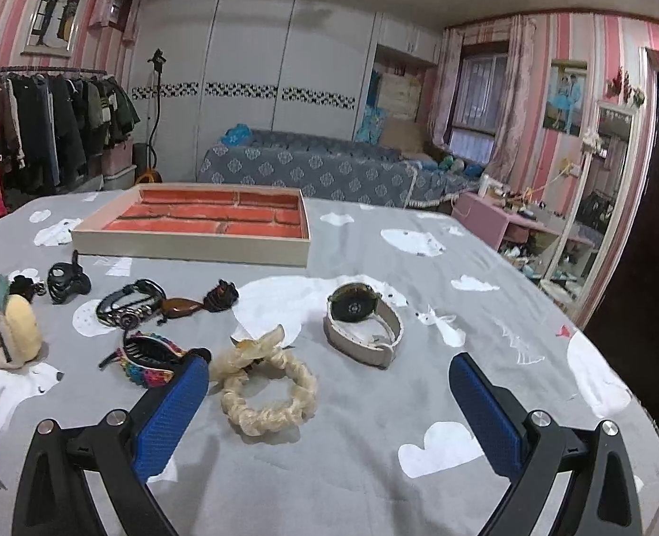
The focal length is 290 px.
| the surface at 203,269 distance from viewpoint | 317mm |
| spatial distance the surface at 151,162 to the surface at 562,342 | 3752mm |
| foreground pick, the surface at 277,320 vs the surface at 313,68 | the surface at 277,320 |
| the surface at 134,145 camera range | 2590mm |
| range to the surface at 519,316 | 313mm |
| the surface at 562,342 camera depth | 269mm |
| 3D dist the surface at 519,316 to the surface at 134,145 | 3677mm |
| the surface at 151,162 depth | 2832mm |
